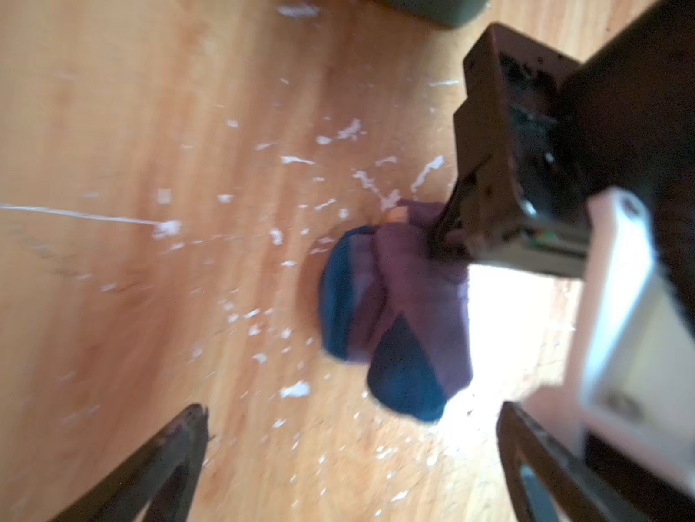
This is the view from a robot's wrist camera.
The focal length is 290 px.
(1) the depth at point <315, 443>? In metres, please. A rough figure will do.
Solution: About 0.21 m
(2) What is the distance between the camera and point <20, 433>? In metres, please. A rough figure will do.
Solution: About 0.21 m
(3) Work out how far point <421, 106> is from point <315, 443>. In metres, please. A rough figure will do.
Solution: About 0.24 m
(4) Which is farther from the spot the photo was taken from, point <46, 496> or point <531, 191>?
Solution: Point <46, 496>
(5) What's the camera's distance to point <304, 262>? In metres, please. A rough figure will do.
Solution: About 0.21 m
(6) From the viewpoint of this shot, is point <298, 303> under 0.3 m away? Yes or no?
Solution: Yes
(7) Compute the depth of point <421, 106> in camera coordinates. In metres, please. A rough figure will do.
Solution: About 0.21 m
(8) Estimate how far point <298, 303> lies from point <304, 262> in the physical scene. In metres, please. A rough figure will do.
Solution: About 0.03 m
